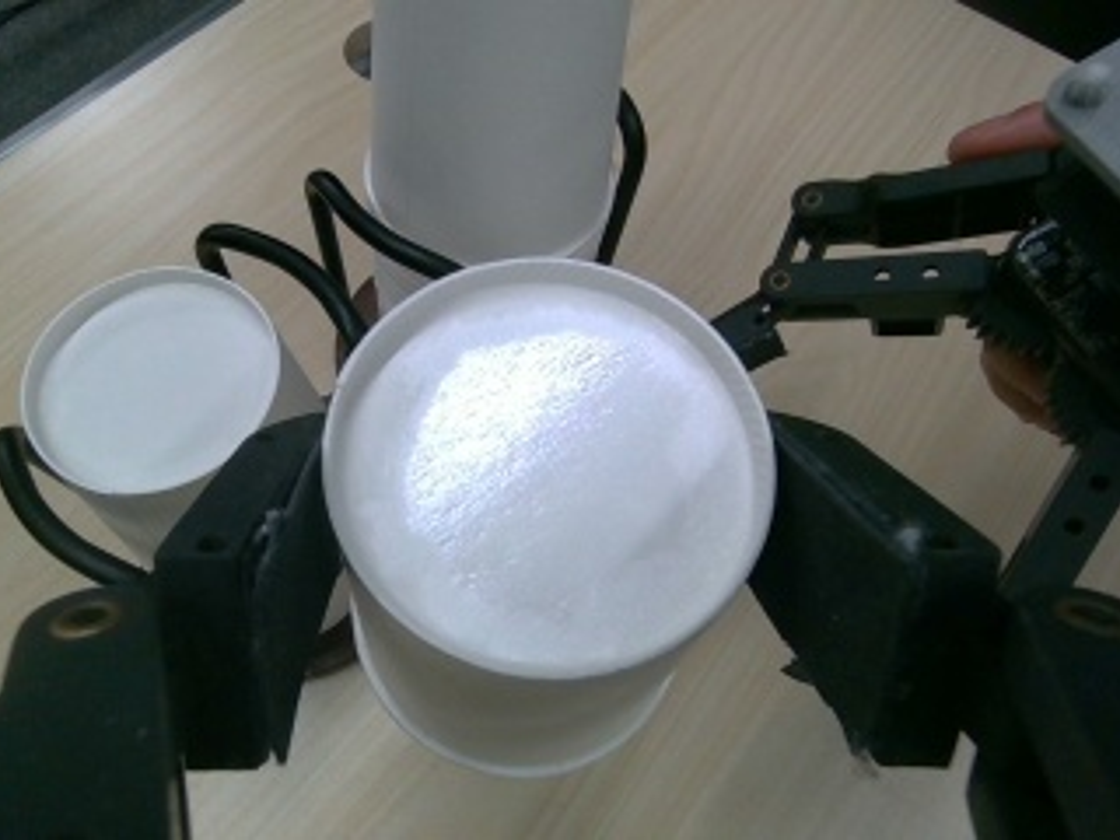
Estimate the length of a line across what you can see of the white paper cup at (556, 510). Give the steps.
True size ~ 4.7 cm
Opposite edges: (349, 554), (771, 466)
Size in pixels = sqrt((771 - 349)**2 + (554 - 466)**2) = 431 px
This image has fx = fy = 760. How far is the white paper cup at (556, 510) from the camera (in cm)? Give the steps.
Distance from the camera = focal length * true size / size in pixels = 760 * 4.7 / 431 = 8.3 cm
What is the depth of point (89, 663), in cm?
6.0
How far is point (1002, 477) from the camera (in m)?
0.313
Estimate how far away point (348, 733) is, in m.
0.265
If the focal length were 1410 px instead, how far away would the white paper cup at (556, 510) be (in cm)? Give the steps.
Distance from the camera = focal length * true size / size in pixels = 1410 * 4.7 / 431 = 15.4 cm
